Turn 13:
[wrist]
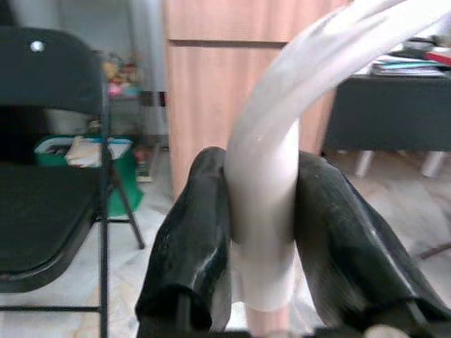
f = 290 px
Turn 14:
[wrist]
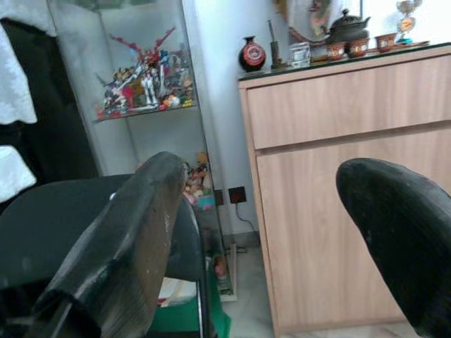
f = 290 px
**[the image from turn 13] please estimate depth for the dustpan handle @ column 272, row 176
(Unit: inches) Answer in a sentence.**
I'd estimate 3 inches.

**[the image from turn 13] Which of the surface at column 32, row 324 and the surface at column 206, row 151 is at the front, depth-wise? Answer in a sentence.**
The surface at column 206, row 151 is in front.

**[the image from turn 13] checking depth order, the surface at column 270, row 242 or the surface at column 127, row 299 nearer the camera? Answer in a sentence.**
The surface at column 270, row 242 is closer to the camera.

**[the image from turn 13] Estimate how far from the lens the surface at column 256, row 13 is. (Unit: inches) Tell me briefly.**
Around 33 inches.

